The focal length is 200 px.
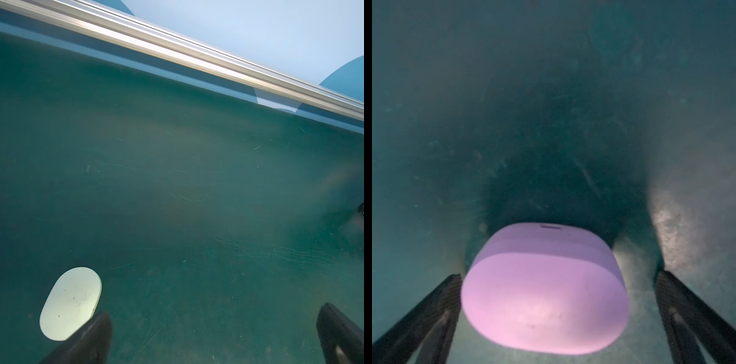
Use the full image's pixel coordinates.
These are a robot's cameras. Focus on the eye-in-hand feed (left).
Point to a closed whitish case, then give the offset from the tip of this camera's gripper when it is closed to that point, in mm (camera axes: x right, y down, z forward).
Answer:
[70,302], offset (-114, 47, 107)

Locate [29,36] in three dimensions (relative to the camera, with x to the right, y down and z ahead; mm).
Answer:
(-230, -209, 372)

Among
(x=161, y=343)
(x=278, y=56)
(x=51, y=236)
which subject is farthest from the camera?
(x=278, y=56)

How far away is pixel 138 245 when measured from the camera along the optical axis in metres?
0.256

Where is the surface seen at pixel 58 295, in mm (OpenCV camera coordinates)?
(-110, 98, 198)

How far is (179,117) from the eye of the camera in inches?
15.14

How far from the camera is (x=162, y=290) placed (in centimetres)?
23.7

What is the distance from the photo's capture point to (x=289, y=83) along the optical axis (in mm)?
409

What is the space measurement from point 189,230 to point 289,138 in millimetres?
341

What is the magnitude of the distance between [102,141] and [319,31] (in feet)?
1.428

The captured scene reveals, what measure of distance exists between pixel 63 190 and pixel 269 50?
43.0cm

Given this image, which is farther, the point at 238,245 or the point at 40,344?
the point at 238,245

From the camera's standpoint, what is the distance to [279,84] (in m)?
0.408

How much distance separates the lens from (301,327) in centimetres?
25.1

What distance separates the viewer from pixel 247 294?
25.6cm

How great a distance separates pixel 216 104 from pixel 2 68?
0.333 metres

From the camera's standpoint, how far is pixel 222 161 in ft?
1.183

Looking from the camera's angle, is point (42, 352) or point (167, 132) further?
point (167, 132)
